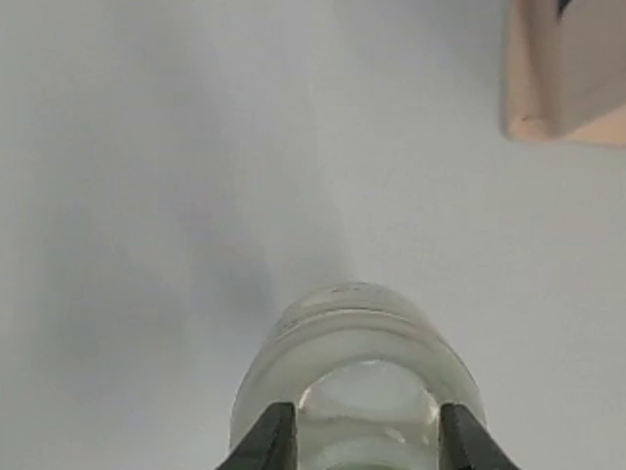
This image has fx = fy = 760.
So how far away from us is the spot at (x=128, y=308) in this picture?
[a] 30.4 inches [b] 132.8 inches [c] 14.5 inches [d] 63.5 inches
c
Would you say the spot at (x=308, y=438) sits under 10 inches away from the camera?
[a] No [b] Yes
b
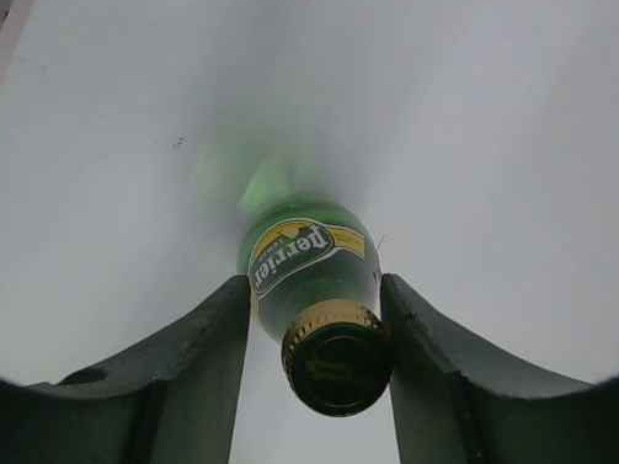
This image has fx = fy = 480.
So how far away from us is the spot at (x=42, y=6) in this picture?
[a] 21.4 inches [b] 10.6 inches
b
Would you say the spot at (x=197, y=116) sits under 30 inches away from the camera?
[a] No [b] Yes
b
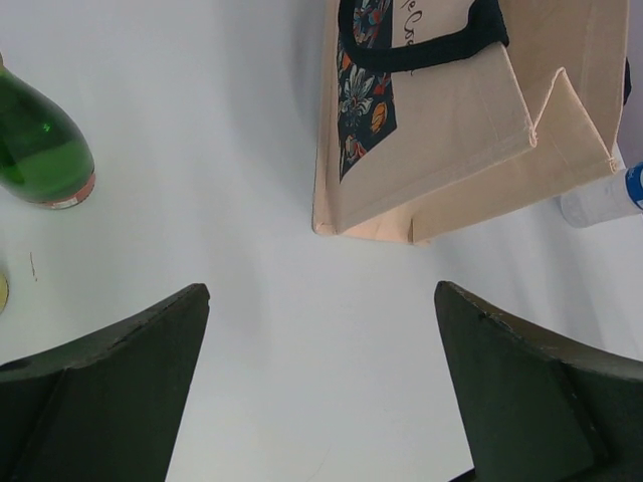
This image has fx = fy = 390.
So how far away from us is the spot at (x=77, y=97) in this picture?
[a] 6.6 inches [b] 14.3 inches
b
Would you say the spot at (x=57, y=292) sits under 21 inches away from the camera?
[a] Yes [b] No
a
